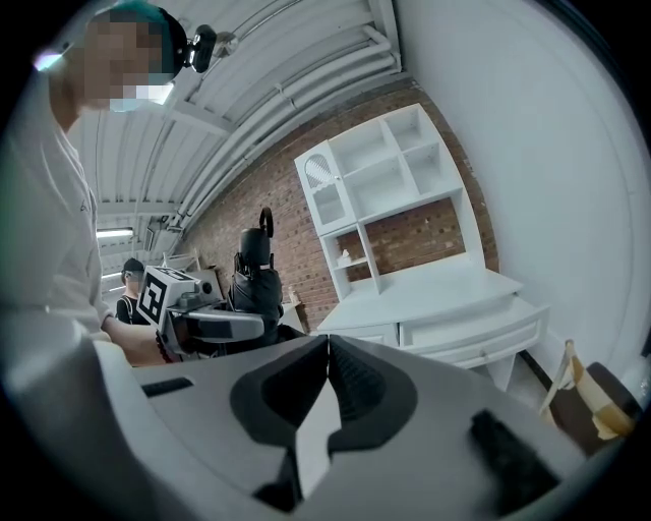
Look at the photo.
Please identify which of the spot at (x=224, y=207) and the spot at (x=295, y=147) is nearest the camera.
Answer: The spot at (x=295, y=147).
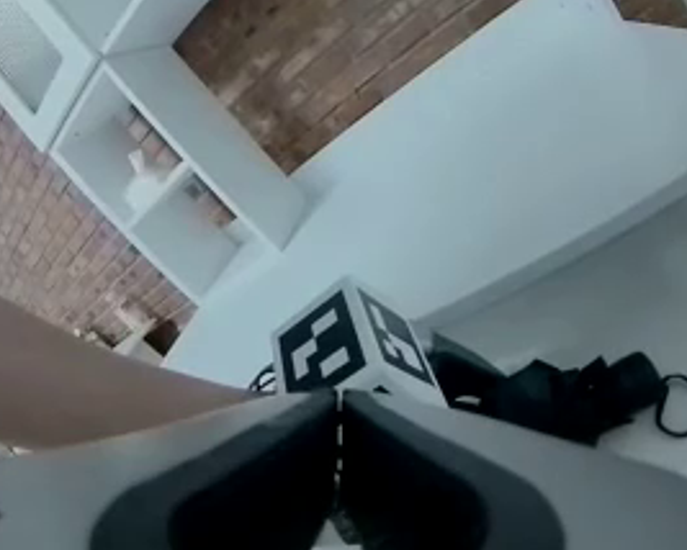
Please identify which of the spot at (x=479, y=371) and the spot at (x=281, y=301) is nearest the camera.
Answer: The spot at (x=479, y=371).
